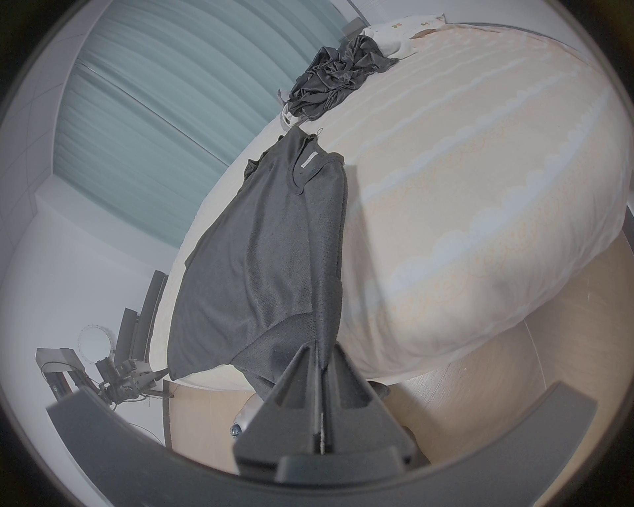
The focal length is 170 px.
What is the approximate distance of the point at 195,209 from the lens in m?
1.84

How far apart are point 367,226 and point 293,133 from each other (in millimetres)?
310

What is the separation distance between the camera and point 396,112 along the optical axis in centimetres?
17.5

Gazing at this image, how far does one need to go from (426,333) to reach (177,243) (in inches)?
120.21

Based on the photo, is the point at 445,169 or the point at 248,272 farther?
the point at 248,272

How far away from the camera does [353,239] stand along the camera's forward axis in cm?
13.3

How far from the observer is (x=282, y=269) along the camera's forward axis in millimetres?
161

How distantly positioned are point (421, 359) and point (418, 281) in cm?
6.7

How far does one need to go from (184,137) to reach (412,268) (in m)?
2.07

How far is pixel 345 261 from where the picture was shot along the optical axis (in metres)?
0.13

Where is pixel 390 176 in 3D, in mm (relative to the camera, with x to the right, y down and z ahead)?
(65, -68, 137)

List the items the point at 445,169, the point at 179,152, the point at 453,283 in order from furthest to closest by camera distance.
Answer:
the point at 179,152 > the point at 445,169 > the point at 453,283

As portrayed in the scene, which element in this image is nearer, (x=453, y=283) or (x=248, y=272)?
(x=453, y=283)

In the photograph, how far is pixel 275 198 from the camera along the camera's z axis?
9.95 inches

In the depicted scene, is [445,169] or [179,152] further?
[179,152]

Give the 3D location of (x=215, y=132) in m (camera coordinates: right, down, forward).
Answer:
(-0.955, -1.136, 1.245)

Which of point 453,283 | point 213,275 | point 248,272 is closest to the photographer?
point 453,283

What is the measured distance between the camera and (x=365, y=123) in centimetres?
20.7

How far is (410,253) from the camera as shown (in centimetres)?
10.1

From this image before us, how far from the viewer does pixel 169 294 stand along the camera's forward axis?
666 millimetres

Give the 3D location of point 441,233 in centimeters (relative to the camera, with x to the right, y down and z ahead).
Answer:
(7.8, -1.3, 9.3)

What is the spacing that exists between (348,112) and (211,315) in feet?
1.38

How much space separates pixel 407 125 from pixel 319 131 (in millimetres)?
202
